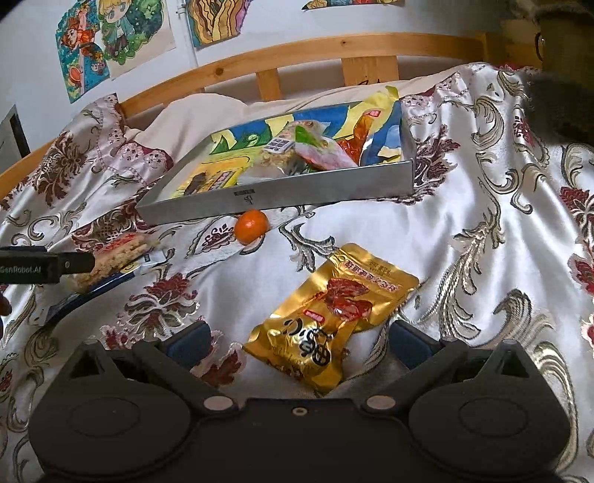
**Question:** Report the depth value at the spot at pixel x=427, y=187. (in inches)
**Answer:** 9.1

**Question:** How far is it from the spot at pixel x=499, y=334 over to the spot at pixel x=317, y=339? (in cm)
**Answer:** 10.4

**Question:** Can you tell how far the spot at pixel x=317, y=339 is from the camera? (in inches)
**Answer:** 6.0

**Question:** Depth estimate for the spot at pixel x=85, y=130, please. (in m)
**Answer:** 0.435

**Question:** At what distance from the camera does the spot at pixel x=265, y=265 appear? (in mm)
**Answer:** 199

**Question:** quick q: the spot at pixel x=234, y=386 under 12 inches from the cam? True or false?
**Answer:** true

